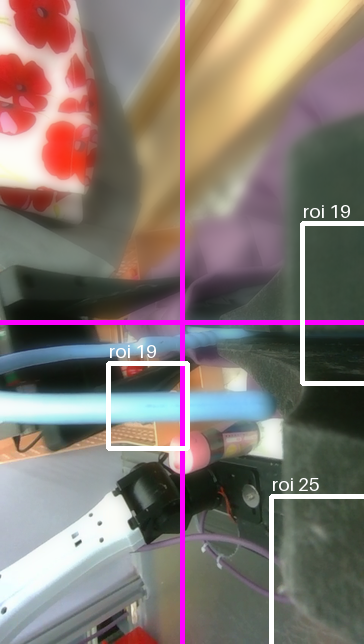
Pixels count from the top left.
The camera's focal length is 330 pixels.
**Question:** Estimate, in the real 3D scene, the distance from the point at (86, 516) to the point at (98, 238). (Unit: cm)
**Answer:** 34.3cm.

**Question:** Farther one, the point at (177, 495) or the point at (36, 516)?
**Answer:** The point at (36, 516).

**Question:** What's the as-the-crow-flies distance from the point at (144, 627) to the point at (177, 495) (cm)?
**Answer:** 47.7cm.

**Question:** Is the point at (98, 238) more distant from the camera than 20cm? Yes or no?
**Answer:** Yes.

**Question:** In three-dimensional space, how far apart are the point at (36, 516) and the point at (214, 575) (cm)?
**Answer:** 33.9cm.

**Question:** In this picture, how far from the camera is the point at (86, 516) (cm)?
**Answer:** 40.6cm.

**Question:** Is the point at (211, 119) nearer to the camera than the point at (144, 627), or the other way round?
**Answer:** The point at (211, 119).

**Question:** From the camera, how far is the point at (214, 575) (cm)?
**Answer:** 50.4cm.

